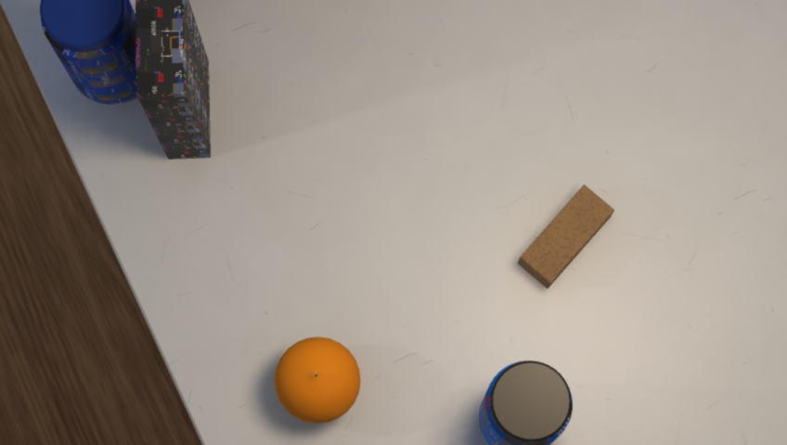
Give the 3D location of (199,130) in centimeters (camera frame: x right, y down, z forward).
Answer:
(-15.4, -7.3, 138.3)

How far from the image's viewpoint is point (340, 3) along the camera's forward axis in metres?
1.498

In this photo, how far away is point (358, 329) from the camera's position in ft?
4.718

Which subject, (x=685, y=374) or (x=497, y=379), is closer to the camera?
(x=497, y=379)

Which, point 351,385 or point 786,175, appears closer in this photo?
point 351,385

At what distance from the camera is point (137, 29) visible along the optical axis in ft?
4.239

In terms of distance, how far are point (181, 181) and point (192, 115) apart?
135 mm

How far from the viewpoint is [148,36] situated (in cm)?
129.1

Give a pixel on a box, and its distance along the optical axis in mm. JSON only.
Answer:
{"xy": [173, 77], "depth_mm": 1284}

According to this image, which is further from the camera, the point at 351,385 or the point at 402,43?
the point at 402,43

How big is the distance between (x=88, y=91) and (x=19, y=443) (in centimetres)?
74.7

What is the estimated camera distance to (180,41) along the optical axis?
1290 millimetres

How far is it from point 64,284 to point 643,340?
900 mm

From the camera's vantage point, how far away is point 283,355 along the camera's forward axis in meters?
1.390

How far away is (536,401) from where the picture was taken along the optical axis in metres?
1.302

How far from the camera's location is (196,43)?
138.2 centimetres

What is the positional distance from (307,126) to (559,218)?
227mm

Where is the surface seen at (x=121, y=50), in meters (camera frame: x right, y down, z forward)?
(-0.213, -0.134, 1.365)
